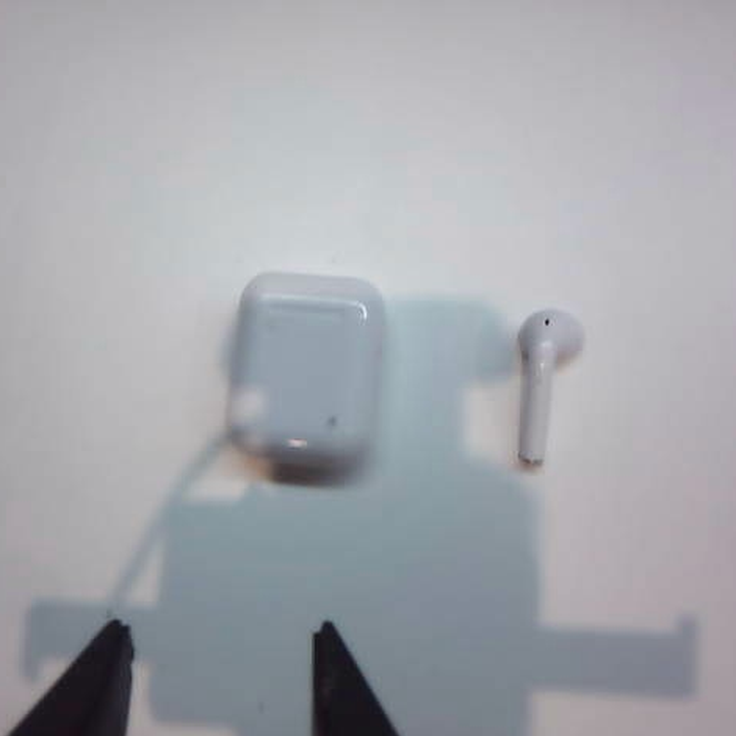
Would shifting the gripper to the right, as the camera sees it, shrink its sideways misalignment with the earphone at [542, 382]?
yes
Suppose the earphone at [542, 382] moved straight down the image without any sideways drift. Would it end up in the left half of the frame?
no
